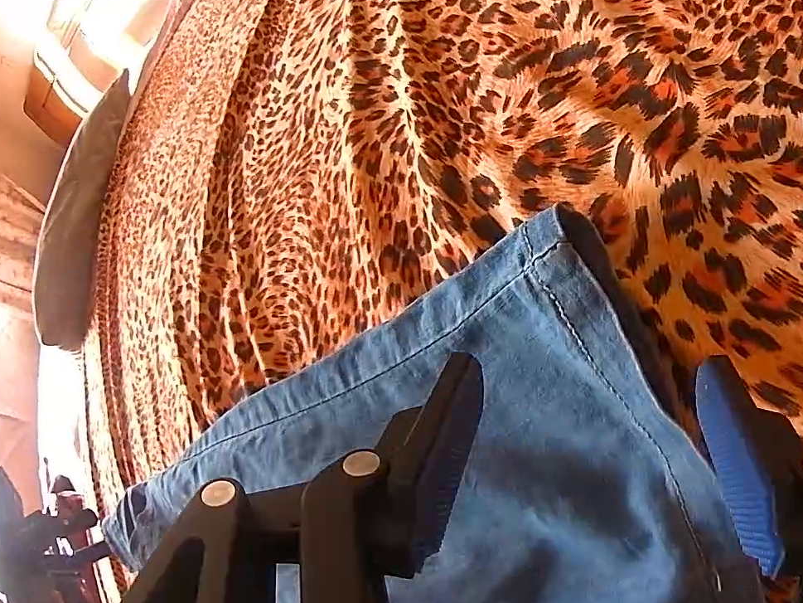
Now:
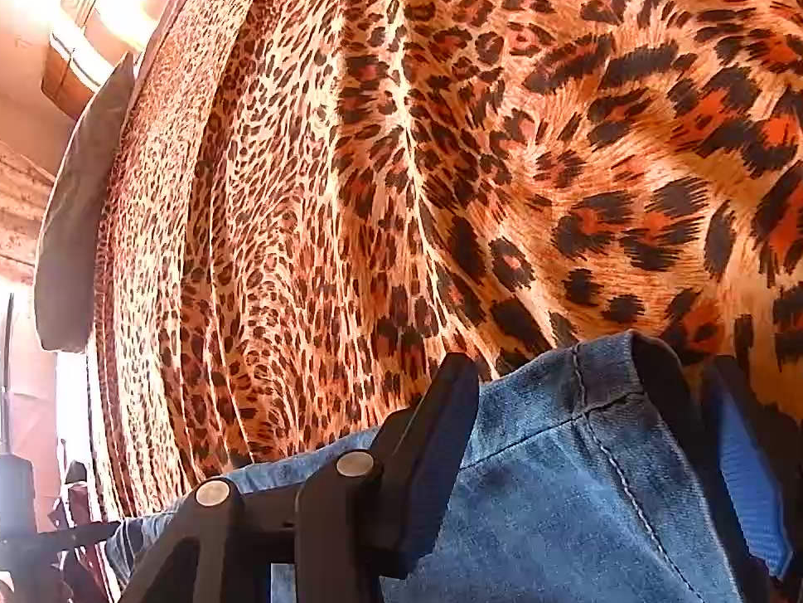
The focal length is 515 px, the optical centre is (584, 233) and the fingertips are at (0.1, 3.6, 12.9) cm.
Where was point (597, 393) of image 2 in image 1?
[538, 247]
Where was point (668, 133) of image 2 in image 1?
[591, 97]
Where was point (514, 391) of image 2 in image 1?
[486, 265]
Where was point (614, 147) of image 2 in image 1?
[555, 108]
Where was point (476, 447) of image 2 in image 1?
[459, 313]
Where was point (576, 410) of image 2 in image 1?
[526, 263]
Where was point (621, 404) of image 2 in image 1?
[553, 250]
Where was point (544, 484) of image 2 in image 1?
[508, 336]
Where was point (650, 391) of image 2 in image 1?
[572, 241]
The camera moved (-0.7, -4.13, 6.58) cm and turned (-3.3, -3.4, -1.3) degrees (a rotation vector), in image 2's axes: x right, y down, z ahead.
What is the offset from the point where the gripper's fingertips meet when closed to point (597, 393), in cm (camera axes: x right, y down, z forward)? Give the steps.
Same point in image 1: (538, 247)
Lens distortion: small
With the camera's turn undone = (538, 247) rotated by (3.3, 3.4, 1.3) degrees = (569, 217)
Parallax in y = 217 - 393 = -176 px
Pixels from centre = 217 - 233 = -16 px
Depth = (focal length * move down - pixels from centre * move ahead) / parallax = (515 * (-4.13) - (-16) * 6.58) / (-176) = (-2126.95 - (-105.28)) / (-176) = -2021.67 / (-176) = 11.5 cm
Right of the camera = (x - centre x) * depth / focal length = (597 - 584) * 11.5 / 515 = 0.3 cm
Down from the camera = (y - centre y) * depth / focal length = (393 - 233) * 11.5 / 515 = 3.6 cm
From the fingertips = (right, down, depth) - fingertips = (0.3, 3.6, 11.5) - (0.1, 3.6, 12.9) = (0.2, 0.0, -1.4) cm
If I closed now, would that point be between the fingertips? yes
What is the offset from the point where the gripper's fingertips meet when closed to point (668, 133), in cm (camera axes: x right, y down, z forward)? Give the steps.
Same point in image 1: (591, 97)
Lens distortion: small
With the camera's turn undone = (591, 97) rotated by (3.3, 3.4, 1.3) degrees = (626, 65)
Parallax in y = 65 - 133 = -68 px
Pixels from centre = 65 - 233 = -168 px
Depth = (focal length * move down - pixels from centre * move ahead) / parallax = (515 * (-4.13) - (-168) * 6.58) / (-68) = (-2126.95 - (-1105.44)) / (-68) = -1021.51 / (-68) = 15.0 cm
Right of the camera = (x - centre x) * depth / focal length = (668 - 584) * 15.0 / 515 = 2.4 cm
Down from the camera = (y - centre y) * depth / focal length = (133 - 233) * 15.0 / 515 = -2.9 cm
From the fingertips = (right, down, depth) - fingertips = (2.4, -2.9, 15.0) - (0.1, 3.6, 12.9) = (2.3, -6.5, 2.1) cm
If I closed now, would that point be between the fingertips? no
